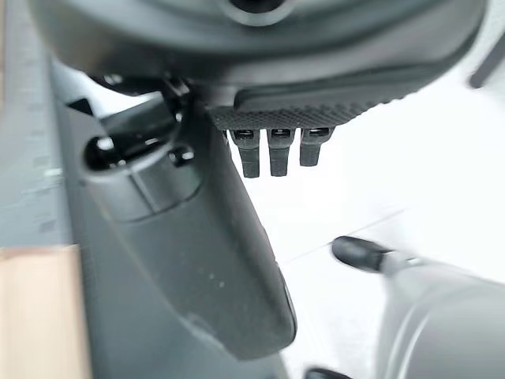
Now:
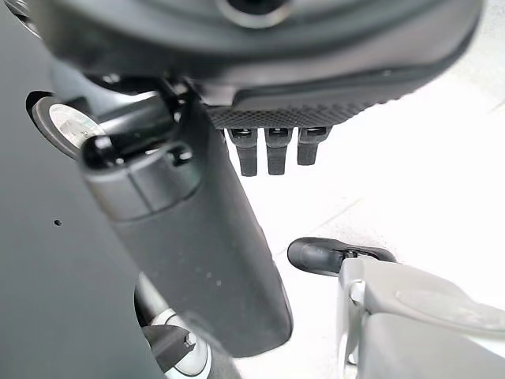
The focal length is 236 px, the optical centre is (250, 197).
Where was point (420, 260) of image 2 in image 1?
[460, 268]
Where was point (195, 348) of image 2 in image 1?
hidden
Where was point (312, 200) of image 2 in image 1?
[366, 201]
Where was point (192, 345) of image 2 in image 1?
hidden
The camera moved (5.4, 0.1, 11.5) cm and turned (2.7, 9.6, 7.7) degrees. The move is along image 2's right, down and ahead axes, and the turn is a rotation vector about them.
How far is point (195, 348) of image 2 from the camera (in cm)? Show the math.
In image 1: hidden, so can't triangulate
Depth by eye ≈ 46.9 cm
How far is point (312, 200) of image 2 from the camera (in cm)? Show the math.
In image 1: (366, 201)
Lens distortion: small
Corrected for the turn = (366, 201) rotated by (-2.7, -9.6, -7.7) degrees = (321, 199)
Parallax in x = 321 - 312 = 9 px, too small to triangulate
Depth by eye ≈ 50.2 cm
